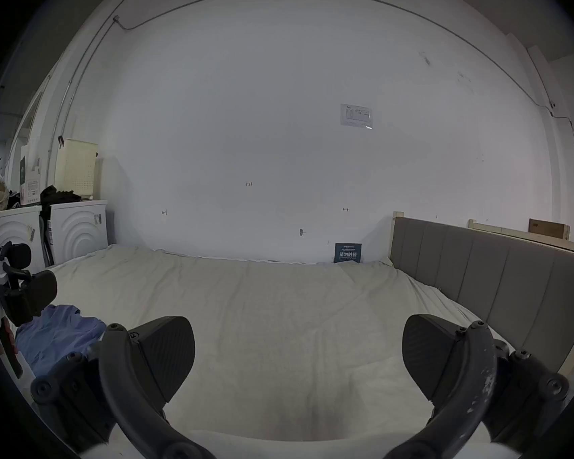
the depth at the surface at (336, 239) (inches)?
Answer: Roughly 46.7 inches.
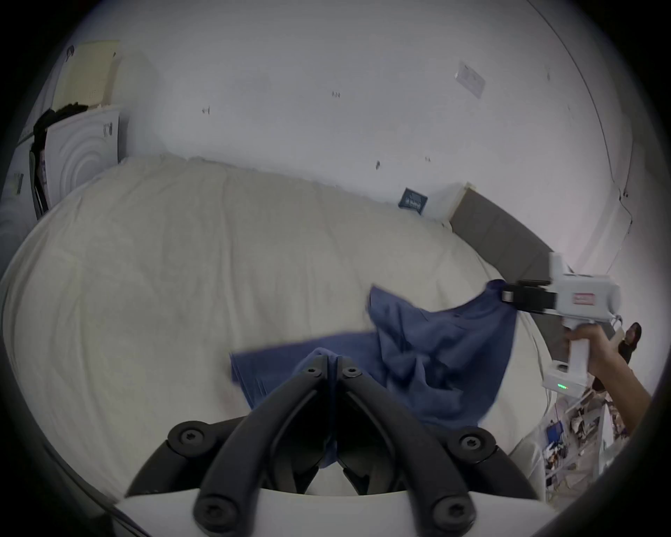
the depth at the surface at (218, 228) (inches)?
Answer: Roughly 15.6 inches.
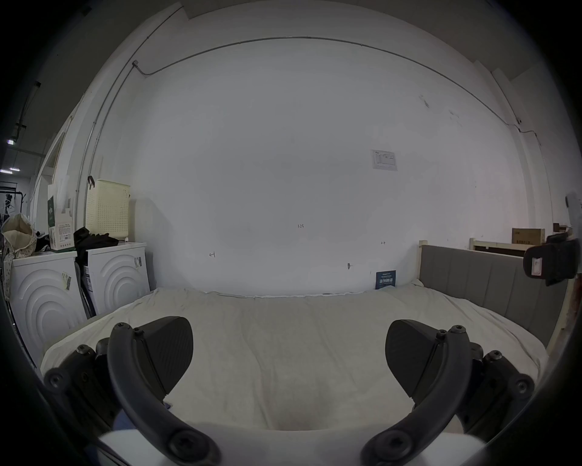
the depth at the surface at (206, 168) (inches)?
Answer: Roughly 45.8 inches.
